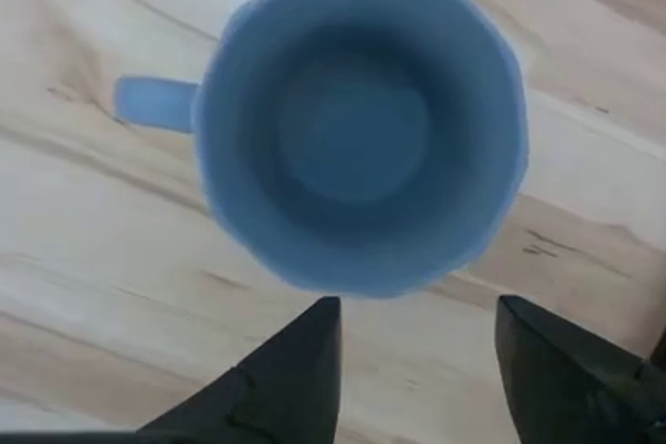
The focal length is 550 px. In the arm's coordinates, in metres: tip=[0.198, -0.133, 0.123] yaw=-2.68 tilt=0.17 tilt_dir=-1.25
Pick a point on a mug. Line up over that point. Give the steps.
Mug: pixel (352, 111)
Going straight down, the gripper lands at: (395, 237)
Offset right in the picture ≈ -0.015 m
Offset up in the picture ≈ 0.040 m
Picture right, in the arm's axes = (cos(yaw), sin(yaw)) = (cos(-2.68), sin(-2.68)) = (-0.895, -0.445)
Picture up, in the arm's axes = (-sin(yaw), cos(yaw)) = (0.445, -0.895)
Move = offset right × picture right + offset up × picture up = -0.015 × (-0.895, -0.445) + 0.040 × (0.445, -0.895) = (0.031, -0.029) m
Target = tip + move = (0.198, -0.133) + (0.031, -0.029) = (0.229, -0.162) m
Distance to move = √(0.031² + (-0.029)²) = 0.042 m
Lined up to begin with (within 0.02 m)? 0.042 ≥ 0.02, so no
